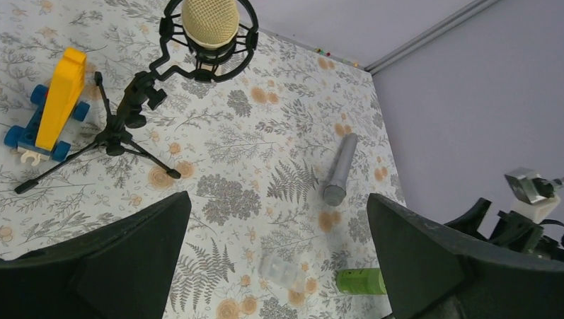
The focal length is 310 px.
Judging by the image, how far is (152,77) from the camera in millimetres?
296

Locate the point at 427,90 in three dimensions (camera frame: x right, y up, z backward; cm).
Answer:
(44.4, 21.1, -92.4)

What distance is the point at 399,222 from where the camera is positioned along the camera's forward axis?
0.107 m

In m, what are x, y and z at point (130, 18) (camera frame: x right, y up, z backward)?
(-0.265, 0.247, -0.527)

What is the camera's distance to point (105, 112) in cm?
45.1

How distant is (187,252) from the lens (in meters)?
0.466

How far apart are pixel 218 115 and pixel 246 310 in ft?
1.143

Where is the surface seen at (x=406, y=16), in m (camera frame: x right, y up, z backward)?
(0.337, 0.386, -0.818)

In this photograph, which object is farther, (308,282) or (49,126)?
(308,282)

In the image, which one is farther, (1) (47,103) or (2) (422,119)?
(2) (422,119)

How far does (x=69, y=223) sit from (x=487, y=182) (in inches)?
36.01

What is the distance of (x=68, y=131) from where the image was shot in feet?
1.346

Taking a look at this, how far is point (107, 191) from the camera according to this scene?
42.2 cm

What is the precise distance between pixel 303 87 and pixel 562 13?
612mm

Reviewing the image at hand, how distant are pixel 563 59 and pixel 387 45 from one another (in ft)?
1.384

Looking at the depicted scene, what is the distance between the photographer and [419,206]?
3.053ft

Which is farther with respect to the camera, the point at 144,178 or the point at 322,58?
the point at 322,58

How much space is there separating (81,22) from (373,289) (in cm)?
68.4

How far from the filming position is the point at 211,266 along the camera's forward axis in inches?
19.06

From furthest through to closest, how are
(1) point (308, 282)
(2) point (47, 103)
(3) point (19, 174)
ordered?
(1) point (308, 282), (3) point (19, 174), (2) point (47, 103)

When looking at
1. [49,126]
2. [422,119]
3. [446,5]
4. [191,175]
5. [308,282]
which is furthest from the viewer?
[422,119]

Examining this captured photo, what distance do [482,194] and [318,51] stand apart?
600 mm

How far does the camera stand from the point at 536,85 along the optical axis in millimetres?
727
